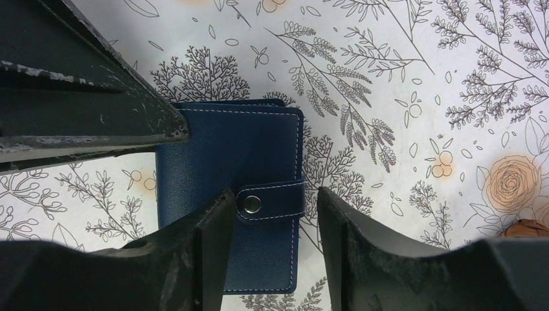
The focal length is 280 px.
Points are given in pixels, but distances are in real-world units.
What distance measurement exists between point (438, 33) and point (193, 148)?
0.16 m

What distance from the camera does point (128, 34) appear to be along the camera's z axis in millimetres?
151

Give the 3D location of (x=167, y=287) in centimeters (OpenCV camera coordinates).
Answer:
(-2.4, 2.8, 6.1)

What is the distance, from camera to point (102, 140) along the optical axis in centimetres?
9.9

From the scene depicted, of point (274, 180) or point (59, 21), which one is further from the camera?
point (274, 180)

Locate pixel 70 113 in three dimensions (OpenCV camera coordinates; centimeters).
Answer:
(-7.0, -1.5, 9.4)

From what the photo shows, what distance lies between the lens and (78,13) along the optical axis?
0.10 m

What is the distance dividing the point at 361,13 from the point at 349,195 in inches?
4.23

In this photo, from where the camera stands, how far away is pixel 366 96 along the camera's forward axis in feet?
0.55

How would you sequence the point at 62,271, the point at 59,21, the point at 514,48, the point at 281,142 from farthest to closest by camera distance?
the point at 514,48 → the point at 281,142 → the point at 59,21 → the point at 62,271

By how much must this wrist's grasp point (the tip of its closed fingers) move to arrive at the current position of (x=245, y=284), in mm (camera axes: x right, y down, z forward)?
(-17, 51, 5)

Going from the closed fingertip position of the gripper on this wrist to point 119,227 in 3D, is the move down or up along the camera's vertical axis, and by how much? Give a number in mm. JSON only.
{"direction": "down", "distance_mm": 22}

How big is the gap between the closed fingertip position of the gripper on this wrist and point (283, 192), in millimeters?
7

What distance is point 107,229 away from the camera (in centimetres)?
16.1

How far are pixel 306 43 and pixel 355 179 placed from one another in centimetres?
8.5

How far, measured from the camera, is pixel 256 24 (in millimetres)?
157

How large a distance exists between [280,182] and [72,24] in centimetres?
10.7

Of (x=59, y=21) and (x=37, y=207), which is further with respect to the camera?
(x=37, y=207)

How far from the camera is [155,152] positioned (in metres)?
0.14

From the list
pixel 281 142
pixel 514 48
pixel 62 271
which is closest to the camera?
pixel 62 271

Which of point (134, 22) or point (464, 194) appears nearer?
point (134, 22)

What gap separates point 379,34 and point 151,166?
15.3 cm

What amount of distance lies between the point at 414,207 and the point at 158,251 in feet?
0.53

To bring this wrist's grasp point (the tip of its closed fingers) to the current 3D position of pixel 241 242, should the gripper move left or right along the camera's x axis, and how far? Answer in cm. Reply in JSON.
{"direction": "left", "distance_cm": 1.9}

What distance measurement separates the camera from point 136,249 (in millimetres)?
68

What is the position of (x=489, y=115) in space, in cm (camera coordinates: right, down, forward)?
(13.5, -2.8, 17.6)

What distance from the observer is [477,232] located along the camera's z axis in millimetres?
183
